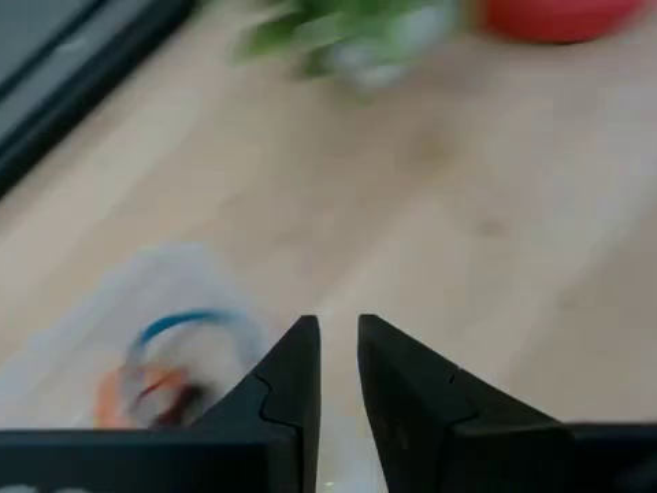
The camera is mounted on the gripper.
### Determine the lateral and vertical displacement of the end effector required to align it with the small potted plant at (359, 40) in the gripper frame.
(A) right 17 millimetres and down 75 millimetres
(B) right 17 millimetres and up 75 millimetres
B

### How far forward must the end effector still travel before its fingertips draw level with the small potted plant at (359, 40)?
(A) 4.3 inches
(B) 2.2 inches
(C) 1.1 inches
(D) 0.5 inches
A

